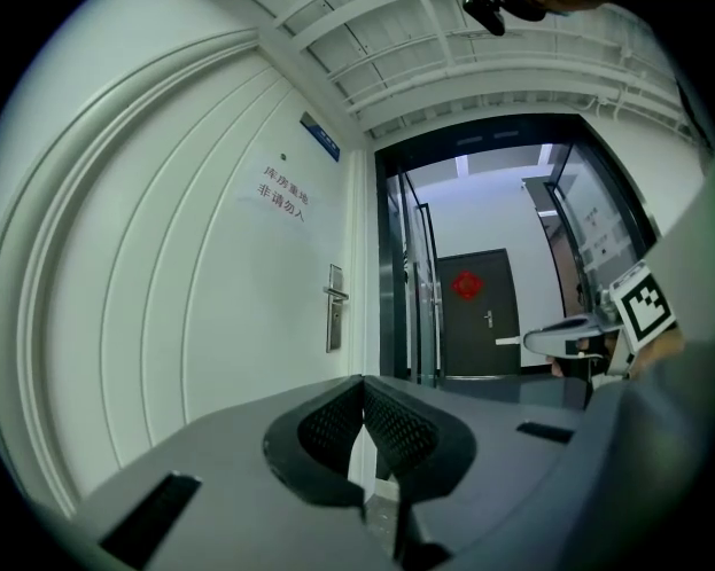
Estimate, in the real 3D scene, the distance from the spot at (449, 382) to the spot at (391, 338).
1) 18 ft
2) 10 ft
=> 2)
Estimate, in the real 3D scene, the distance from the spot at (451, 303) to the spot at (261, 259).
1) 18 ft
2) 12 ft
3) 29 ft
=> 2)
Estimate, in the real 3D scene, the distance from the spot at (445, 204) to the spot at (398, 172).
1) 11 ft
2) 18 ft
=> 1)
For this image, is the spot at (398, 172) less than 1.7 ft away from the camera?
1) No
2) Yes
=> 1)
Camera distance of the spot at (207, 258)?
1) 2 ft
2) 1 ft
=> 2)
